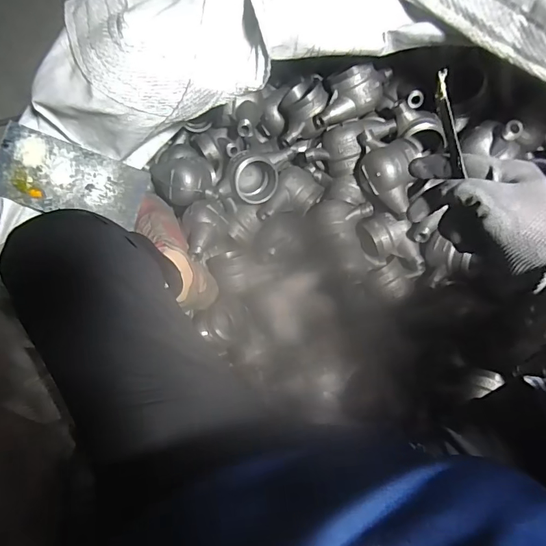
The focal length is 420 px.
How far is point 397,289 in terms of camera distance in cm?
74.0

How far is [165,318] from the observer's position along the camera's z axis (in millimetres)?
381

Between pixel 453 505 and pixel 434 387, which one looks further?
pixel 434 387

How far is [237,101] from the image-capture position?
0.78 meters

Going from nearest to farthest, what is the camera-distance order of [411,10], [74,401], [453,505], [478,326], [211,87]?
[453,505], [74,401], [211,87], [411,10], [478,326]

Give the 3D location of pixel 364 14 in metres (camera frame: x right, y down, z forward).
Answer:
(0.124, -0.358, 0.641)

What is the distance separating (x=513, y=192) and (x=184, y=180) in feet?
1.72

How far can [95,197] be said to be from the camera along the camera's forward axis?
65.8cm

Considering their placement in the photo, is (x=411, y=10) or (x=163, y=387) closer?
(x=163, y=387)

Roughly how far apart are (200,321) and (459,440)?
0.45 m

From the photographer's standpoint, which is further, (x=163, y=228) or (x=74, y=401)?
(x=163, y=228)

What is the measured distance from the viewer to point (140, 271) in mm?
364

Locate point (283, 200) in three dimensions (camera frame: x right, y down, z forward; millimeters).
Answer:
(15, -124, 756)

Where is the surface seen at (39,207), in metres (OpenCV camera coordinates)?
(-0.366, -0.101, 0.639)

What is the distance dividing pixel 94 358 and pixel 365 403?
0.42m

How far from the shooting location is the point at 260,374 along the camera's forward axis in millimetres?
664

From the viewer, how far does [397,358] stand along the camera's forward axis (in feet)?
2.19

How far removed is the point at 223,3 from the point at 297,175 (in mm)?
289

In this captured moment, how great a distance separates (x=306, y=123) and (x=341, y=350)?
40.9 centimetres

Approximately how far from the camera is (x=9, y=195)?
24.61 inches

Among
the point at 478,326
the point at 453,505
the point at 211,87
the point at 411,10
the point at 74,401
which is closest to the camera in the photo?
the point at 453,505

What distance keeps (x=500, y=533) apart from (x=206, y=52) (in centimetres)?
57.8

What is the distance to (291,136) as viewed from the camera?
2.593 ft
